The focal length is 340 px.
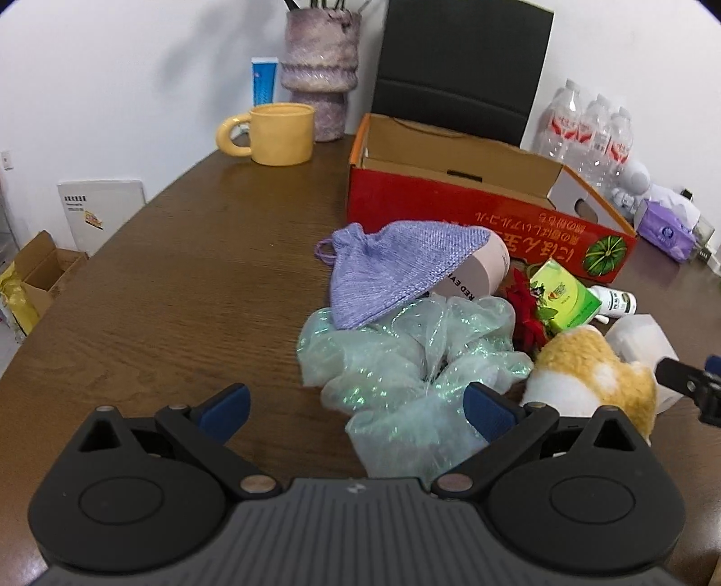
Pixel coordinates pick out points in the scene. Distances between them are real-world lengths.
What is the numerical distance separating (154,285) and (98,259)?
134 millimetres

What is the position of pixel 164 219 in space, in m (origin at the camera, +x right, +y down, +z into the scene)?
(-0.265, -0.116, 0.402)

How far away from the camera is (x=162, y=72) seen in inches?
20.05

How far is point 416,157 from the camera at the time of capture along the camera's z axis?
18.01 inches

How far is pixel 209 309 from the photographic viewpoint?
27.0 centimetres

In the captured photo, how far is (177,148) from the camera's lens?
634 millimetres

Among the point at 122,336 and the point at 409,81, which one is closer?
the point at 122,336

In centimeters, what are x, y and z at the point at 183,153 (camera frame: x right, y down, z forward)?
(-39.6, -34.0, 64.2)

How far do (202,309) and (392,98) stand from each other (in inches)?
15.96

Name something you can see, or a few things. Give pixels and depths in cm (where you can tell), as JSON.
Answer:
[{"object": "open red cardboard box", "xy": [473, 212], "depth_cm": 27.8}, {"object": "purple vase", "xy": [320, 68], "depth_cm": 42.1}, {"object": "iridescent green organza bag", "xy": [406, 361]}, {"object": "yellow mug", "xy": [275, 133], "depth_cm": 43.6}, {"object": "purple knit pouch", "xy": [383, 271]}, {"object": "pink tube", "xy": [482, 271], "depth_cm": 22.2}]

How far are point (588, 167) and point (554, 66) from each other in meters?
0.226

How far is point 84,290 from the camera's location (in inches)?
11.44

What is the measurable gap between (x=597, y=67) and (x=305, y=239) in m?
0.667

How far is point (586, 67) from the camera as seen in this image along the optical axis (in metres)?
0.417

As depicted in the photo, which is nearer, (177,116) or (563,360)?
(563,360)

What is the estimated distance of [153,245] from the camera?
354mm

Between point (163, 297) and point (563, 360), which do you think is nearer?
point (563, 360)

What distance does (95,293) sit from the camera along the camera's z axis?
0.288 m
